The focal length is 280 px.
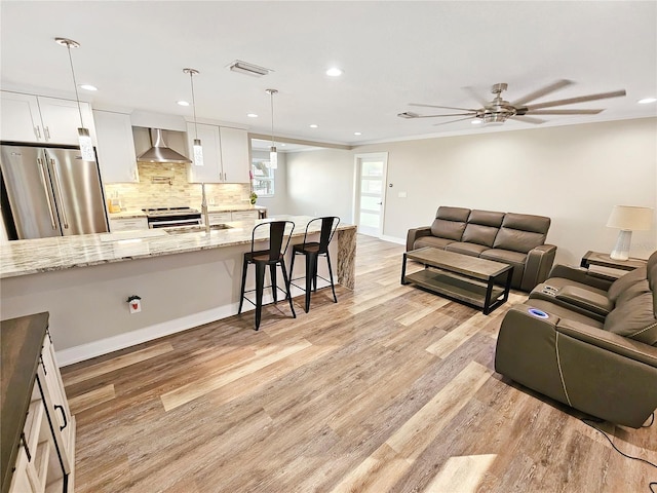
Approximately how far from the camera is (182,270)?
267cm

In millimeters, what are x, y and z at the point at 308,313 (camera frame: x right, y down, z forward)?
(-227, 763, 3176)

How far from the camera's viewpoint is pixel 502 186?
482cm

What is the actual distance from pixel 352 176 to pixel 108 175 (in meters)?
5.19

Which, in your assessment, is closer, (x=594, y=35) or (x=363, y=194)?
(x=594, y=35)

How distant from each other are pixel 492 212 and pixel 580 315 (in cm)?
277

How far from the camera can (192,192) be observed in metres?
5.02

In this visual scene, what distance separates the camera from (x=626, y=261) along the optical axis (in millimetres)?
3361

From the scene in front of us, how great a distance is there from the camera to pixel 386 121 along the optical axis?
446 centimetres

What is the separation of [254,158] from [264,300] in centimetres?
671

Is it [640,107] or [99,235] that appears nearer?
[99,235]

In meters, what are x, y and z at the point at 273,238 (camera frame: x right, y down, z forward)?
(-0.52, -0.07, 2.63)

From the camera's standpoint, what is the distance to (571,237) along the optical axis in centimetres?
422

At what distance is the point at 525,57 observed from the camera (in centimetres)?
204

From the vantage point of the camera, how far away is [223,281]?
9.71 feet

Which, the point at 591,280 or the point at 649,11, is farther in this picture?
the point at 591,280

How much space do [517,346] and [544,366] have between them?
0.61 ft

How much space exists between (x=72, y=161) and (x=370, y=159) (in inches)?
221

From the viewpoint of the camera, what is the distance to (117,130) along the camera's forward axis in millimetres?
3967

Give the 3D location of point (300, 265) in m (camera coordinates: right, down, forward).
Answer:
(-0.36, 0.25, 3.62)

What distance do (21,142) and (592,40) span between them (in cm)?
532

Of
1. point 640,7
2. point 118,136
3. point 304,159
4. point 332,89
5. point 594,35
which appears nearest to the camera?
point 640,7

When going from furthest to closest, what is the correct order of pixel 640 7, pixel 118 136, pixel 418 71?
pixel 118 136 > pixel 418 71 > pixel 640 7
